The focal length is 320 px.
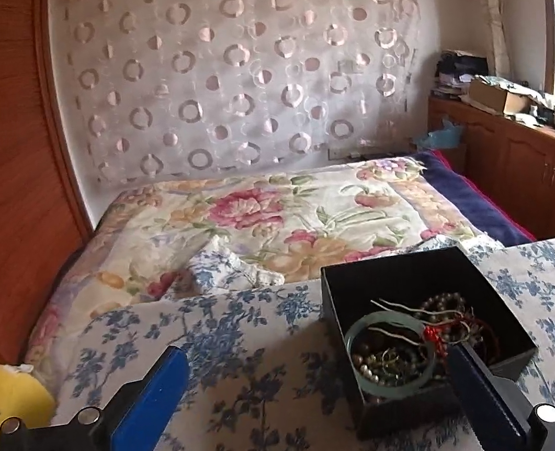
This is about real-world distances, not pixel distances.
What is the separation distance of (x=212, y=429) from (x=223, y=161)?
6.470 feet

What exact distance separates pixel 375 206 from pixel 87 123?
1.860m

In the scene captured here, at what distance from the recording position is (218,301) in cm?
31.8

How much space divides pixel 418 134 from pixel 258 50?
1.235 m

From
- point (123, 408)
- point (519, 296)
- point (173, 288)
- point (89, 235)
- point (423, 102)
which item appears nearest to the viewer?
point (123, 408)

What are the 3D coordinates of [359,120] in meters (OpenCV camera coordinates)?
(0.524, -0.703, 2.006)

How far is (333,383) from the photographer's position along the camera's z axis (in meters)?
0.220

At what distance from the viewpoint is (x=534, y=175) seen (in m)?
1.175

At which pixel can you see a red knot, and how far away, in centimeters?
[434, 333], 20.4 centimeters

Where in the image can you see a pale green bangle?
(389, 390)

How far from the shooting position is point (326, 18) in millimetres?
1683

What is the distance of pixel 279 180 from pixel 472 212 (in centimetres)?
76.4

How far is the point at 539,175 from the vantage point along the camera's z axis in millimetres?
1144

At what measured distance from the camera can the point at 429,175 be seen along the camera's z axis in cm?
124.4

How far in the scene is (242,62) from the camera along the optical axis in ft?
5.853

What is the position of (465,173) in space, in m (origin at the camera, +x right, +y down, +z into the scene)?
(1.144, -0.345, 1.726)

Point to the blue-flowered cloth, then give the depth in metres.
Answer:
[265, 449], 0.180 metres

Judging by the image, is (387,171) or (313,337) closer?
(313,337)

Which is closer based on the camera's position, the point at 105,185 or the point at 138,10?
the point at 138,10

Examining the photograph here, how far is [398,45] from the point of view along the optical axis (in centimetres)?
177.1
